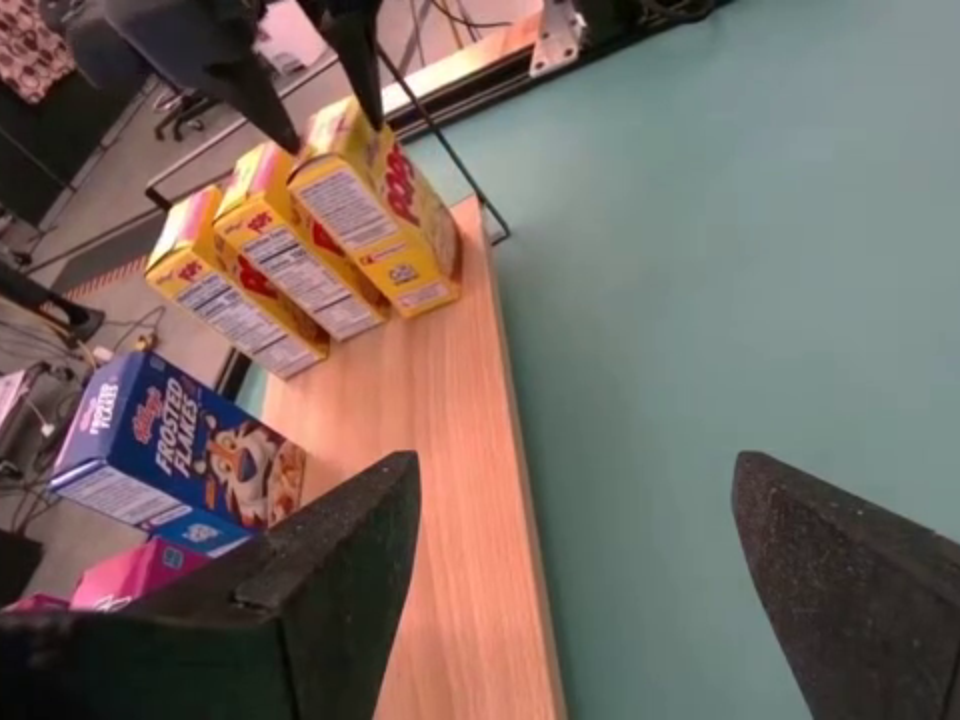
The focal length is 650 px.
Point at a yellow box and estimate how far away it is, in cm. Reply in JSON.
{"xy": [201, 273], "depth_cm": 39.6}
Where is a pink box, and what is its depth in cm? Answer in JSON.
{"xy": [143, 569], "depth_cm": 22.9}
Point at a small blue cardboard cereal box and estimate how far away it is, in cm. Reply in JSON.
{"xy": [175, 463], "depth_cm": 32.1}
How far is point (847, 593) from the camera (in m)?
0.075
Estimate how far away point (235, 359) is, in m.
0.597
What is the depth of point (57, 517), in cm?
239.8
